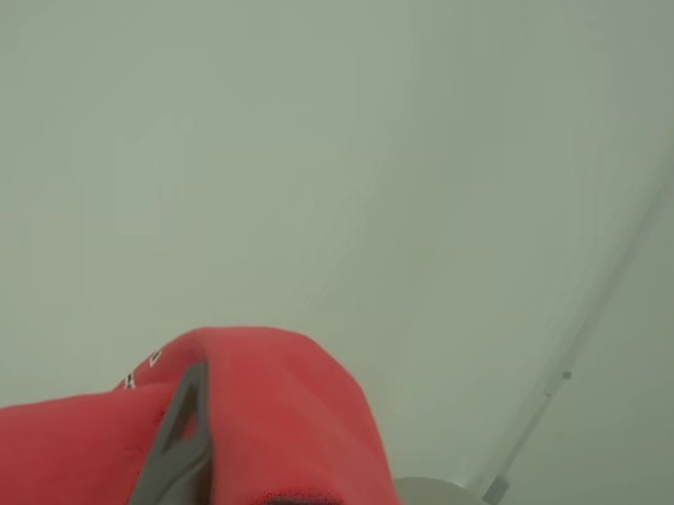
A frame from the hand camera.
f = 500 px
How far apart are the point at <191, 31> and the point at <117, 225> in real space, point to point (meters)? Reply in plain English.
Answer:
About 0.188 meters apart.
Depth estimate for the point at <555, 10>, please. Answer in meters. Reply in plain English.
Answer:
Roughly 0.715 meters from the viewpoint.
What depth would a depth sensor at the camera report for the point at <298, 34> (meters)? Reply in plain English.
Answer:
The point at <298, 34> sits about 0.517 meters away.
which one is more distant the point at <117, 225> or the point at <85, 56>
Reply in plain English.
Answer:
Farther: the point at <117, 225>
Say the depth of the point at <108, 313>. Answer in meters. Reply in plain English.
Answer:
Roughly 0.497 meters from the viewpoint.
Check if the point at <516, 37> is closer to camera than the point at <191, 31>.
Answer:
no
